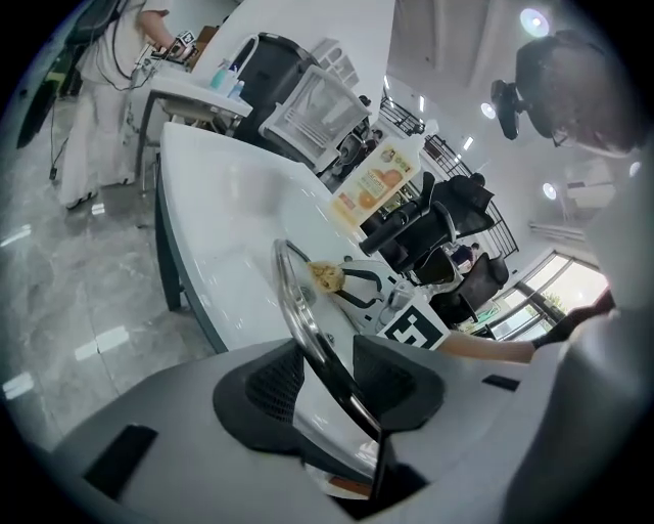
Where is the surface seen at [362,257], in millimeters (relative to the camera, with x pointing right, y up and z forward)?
(76, 8, 339)

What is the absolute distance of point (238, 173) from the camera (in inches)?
9.39

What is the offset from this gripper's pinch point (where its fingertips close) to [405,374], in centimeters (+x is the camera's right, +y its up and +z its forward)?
(2.5, 0.5, -5.7)

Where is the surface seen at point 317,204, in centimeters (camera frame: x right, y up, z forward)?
(-2.5, 13.2, 34.8)

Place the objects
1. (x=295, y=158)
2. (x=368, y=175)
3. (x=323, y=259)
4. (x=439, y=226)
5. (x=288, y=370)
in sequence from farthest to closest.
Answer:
1. (x=295, y=158)
2. (x=439, y=226)
3. (x=323, y=259)
4. (x=368, y=175)
5. (x=288, y=370)

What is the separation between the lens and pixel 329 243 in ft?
1.139

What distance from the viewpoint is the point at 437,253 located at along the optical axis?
2.843 feet

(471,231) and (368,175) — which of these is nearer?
(368,175)

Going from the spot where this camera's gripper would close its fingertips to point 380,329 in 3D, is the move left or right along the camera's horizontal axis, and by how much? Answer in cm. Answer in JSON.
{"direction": "right", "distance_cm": 6.8}

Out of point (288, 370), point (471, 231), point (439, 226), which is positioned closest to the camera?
point (288, 370)

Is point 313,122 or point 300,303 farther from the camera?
point 313,122

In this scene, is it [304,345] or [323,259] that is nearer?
[304,345]

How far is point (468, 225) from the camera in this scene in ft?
2.329

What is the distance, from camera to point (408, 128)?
13.366 feet

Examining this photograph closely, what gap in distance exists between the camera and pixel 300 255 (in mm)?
371

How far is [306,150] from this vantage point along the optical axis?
34.56 inches

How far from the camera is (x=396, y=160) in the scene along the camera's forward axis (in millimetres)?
265

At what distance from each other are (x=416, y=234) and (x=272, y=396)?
0.775 meters

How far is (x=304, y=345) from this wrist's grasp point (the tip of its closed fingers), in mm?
36

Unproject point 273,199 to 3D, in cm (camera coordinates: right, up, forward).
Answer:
(-13.1, 14.8, 34.6)

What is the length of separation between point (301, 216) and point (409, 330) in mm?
316

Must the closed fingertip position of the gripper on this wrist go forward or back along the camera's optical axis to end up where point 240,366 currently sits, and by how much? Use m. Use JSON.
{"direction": "back", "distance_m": 0.057}

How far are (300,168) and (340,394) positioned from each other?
0.504 meters

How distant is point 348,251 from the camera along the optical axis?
0.335m

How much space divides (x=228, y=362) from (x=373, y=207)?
340 millimetres

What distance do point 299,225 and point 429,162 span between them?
6000mm

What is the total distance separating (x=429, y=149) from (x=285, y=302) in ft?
21.403
